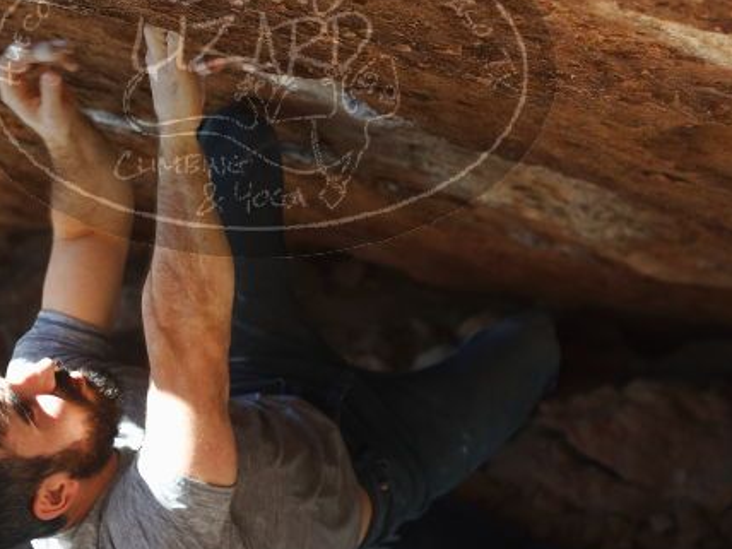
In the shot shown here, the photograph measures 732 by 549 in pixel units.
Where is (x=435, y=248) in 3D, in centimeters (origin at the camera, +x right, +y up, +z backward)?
(14, 5, -291)

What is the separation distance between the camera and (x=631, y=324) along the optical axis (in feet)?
10.5

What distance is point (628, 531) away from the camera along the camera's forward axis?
115 inches

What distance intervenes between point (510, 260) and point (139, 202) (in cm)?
86

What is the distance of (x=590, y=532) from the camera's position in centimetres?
294

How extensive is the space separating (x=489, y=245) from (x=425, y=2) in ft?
4.18

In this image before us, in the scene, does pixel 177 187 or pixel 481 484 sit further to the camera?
pixel 481 484

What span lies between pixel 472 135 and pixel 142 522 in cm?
71

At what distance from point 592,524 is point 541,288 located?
51cm

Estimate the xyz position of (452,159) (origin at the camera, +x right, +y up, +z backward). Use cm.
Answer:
(13, 17, -208)

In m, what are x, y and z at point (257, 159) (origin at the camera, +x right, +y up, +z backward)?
(-0.16, 0.17, -2.03)

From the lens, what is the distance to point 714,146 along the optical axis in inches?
73.4

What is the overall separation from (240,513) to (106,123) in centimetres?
64

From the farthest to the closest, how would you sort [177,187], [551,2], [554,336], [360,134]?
[554,336], [360,134], [177,187], [551,2]

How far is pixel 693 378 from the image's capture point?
3.08m

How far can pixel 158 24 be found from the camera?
1.78m

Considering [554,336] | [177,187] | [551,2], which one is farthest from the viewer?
[554,336]

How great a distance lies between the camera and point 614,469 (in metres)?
2.96

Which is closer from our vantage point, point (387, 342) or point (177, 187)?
point (177, 187)

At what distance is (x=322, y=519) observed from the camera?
203 cm

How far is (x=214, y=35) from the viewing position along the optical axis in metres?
1.76

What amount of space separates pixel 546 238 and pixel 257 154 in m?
0.78
